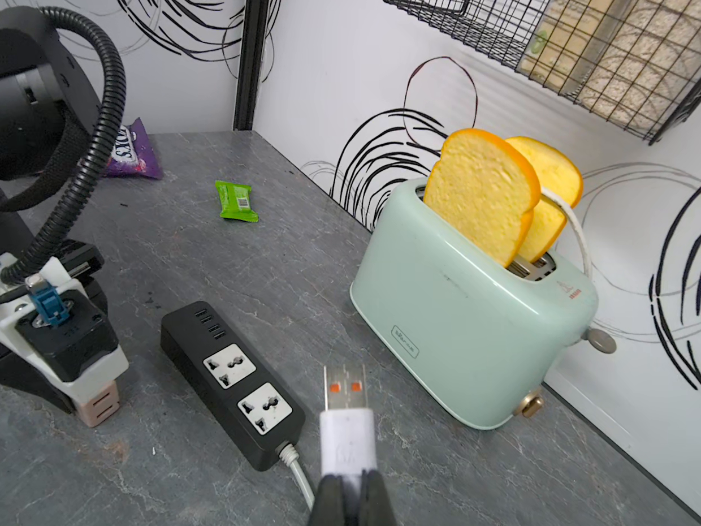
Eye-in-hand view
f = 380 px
1. What's the real length of the black power strip seen at (242, 391), longest dimension? Give it in mm. Number only.
158
2. What is the depth value of the black power strip seen at (242, 391)? Give it in mm. Number only.
324
3. What's the distance to the mint-green toaster seen at (475, 324) from the camera position? Give it in mm. Number only.
344
